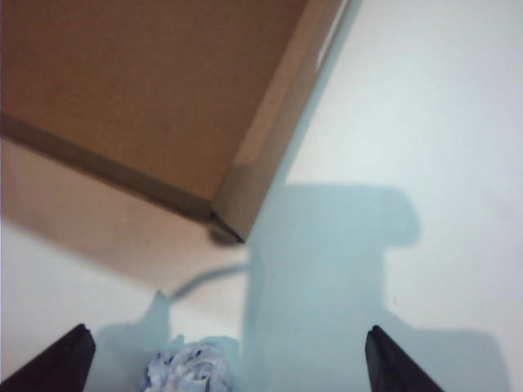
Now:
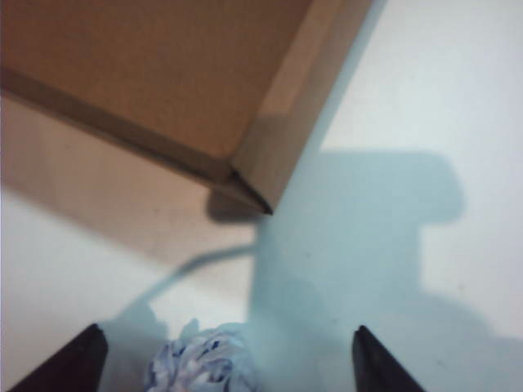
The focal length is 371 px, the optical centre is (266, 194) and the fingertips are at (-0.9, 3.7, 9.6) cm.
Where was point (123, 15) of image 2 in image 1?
[119, 76]
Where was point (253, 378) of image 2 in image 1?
[229, 378]
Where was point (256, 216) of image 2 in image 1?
[233, 244]
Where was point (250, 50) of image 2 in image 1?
[226, 106]
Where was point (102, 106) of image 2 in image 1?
[101, 153]
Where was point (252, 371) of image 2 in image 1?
[228, 373]
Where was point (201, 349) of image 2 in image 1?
[187, 356]
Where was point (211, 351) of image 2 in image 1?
[195, 357]
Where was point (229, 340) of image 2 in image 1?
[210, 349]
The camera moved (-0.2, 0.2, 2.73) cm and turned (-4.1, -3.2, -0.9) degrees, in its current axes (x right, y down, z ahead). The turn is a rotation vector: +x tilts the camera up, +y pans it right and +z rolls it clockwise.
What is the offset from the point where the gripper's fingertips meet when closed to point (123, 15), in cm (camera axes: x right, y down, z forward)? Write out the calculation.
In image 1: (119, 76)
Lens distortion: small
Without the rotation = (119, 76) rotated by (4.1, 3.2, 0.9) degrees = (141, 47)
Shift in y = 47 - 15 = 32 px
Pixels from centre = 47 - 194 = -147 px
Depth = (focal length * move down - pixels from centre * move ahead) / shift = (371 * 0.2 - (-147) * 2.73) / 32 = (74.2 - (-401.31)) / 32 = 475.51 / 32 = 14.9 cm
Right of the camera = (x - centre x) * depth / focal length = (123 - 266) * 14.9 / 371 = -5.7 cm
Down from the camera = (y - centre y) * depth / focal length = (15 - 194) * 14.9 / 371 = -7.2 cm
From the fingertips = (right, down, depth) - fingertips = (-5.7, -7.2, 14.9) - (-0.9, 3.7, 9.6) = (-4.8, -10.9, 5.3) cm
Between the fingers? no
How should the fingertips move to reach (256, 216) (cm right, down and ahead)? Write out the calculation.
In image 1: (233, 244)
Lens distortion: small
Without the rotation = (233, 244) rotated by (4.1, 3.2, 0.9) degrees = (253, 217)
Shift in x = 253 - 256 = -3 px, too small to triangulate
Depth ≈ 12.7 cm
Right of the camera = (x - centre x) * depth / focal length = (256 - 266) * 12.7 / 371 = -0.3 cm
Down from the camera = (y - centre y) * depth / focal length = (216 - 194) * 12.7 / 371 = 0.8 cm
From the fingertips = (right, down, depth) - fingertips = (-0.3, 0.8, 12.7) - (-0.9, 3.7, 9.6) = (0.6, -2.9, 3.1) cm
Between the fingers? no
